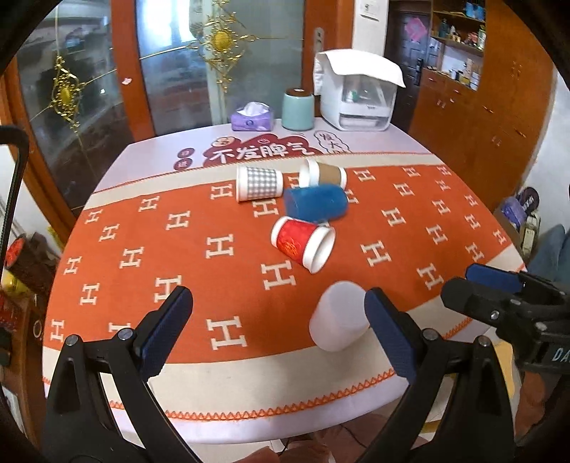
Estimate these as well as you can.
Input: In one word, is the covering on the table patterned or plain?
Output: Patterned
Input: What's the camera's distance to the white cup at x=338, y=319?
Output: 7.7 inches
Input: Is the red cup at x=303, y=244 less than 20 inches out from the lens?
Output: yes
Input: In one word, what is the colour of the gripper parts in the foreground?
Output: Black
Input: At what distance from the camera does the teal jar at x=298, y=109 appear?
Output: 25.7 inches
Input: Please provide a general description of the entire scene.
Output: The photo shows an indoor room with a large table covered by a patterned cloth, on which several cup-like objects are lying or standing. Black gripper parts are visible in the foreground, and a white container with a lid stands near the far edge of the table. Glass panels with gold-coloured decoration and wooden cabinets appear in the background.
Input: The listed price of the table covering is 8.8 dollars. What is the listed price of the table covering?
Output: 8.8 dollars
